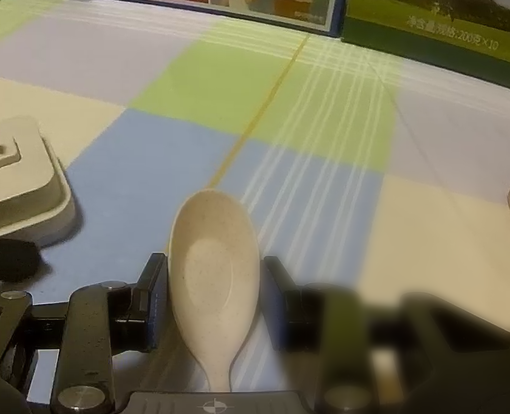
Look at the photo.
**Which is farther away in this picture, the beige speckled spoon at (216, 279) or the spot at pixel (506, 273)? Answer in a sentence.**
Of the beige speckled spoon at (216, 279) and the spot at pixel (506, 273), the one sitting further away is the spot at pixel (506, 273).

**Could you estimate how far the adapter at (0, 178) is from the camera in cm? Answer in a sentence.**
The distance between the lens and the adapter at (0, 178) is 16.1 cm.

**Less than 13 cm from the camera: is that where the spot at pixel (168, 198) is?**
Nope

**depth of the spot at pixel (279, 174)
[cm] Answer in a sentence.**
The image puts the spot at pixel (279, 174) at a depth of 22.2 cm.

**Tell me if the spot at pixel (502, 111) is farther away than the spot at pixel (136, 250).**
Yep

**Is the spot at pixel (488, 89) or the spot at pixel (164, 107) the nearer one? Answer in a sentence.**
Comparing how far the spot at pixel (488, 89) and the spot at pixel (164, 107) are from the camera, the nearer is the spot at pixel (164, 107).

